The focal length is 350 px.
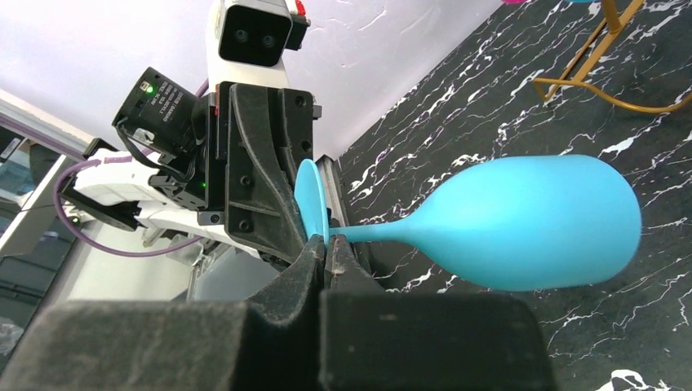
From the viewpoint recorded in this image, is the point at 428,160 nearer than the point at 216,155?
No

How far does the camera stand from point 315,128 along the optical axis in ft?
2.512

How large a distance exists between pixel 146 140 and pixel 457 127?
0.446 meters

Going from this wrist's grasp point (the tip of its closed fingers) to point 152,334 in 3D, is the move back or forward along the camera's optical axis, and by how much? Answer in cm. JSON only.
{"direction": "back", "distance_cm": 11.8}

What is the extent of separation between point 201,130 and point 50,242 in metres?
2.490

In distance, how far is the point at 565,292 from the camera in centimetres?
34.4

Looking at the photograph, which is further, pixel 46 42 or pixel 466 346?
pixel 46 42

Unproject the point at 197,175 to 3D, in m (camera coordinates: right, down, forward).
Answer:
(-0.136, -0.022, 0.323)

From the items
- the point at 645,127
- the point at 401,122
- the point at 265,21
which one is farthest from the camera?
the point at 401,122

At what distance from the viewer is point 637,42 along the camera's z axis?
16.39 inches

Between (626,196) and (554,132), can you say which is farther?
(554,132)

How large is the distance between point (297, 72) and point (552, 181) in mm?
600

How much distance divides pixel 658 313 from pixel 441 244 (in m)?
0.254

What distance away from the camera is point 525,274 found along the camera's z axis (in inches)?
6.41

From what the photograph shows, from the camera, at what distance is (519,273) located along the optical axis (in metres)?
0.163

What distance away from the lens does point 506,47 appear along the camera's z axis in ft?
1.875

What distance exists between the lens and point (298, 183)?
19.5cm

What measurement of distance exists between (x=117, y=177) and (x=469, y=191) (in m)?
0.411

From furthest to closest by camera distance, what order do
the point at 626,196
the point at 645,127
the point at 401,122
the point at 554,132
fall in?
the point at 401,122 > the point at 554,132 > the point at 645,127 > the point at 626,196

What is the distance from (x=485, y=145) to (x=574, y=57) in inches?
6.20

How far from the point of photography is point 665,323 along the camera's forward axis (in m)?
0.285

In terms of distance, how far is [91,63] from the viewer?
0.611m

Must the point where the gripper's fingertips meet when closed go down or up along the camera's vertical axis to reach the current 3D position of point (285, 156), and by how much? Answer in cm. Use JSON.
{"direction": "up", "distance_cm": 4.4}

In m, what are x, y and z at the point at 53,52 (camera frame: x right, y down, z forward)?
(-0.495, -0.248, 0.591)

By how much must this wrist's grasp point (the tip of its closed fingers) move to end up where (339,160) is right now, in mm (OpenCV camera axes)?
(-7, -103, 623)

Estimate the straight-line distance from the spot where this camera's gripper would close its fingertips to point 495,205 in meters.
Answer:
0.080

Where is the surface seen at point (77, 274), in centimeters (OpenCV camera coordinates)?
(-156.9, 44.3, 204.2)
